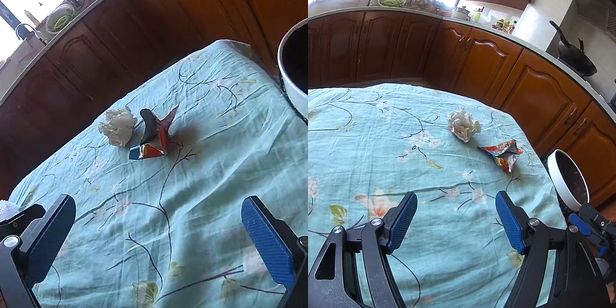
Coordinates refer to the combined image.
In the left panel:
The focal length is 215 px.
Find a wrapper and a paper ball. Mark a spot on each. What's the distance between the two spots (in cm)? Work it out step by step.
Wrapper: at (154, 137), depth: about 25.3 cm
Paper ball: at (118, 126), depth: about 32.0 cm
Offset across the image: about 5.9 cm
Depth offset = 32.0 - 25.3 = 6.7 cm
Total distance = sqrt(offset across the image^2 + depth offset^2) = sqrt(5.9^2 + 6.7^2) = 8.9 cm
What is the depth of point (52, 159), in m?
0.53
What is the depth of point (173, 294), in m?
0.13
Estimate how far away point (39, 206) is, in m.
0.19
